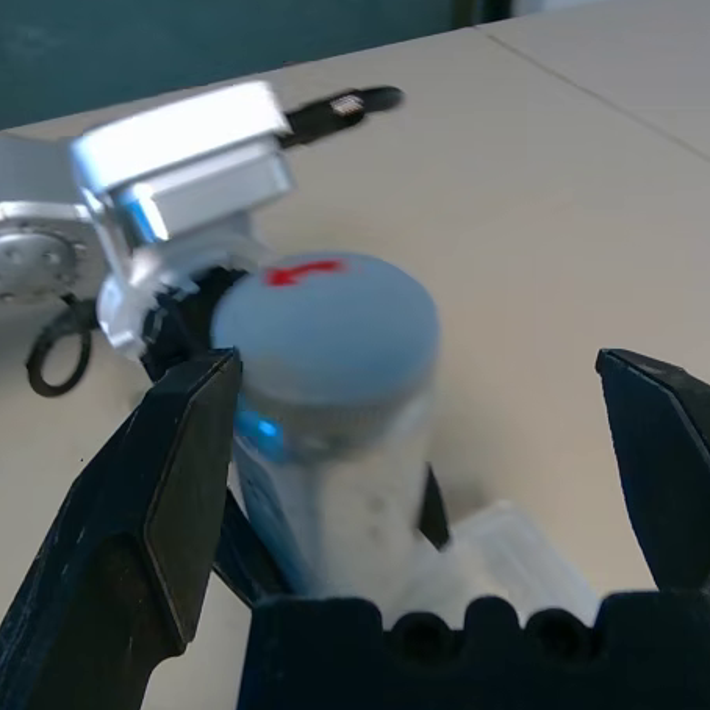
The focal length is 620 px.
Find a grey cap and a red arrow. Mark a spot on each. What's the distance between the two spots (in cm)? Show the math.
Grey cap: at (332, 332), depth ≈ 14.3 cm
Red arrow: at (277, 277), depth ≈ 15.7 cm
Gap in the image plane ≈ 2.0 cm
Depth gap = 15.7 - 14.3 = 1.4 cm
Distance = √(gap in the image plane² + depth gap²) = √(2.0² + 1.4²) = 2.4 cm
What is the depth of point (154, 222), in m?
0.16
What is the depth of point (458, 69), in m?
0.74
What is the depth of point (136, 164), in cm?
14.6
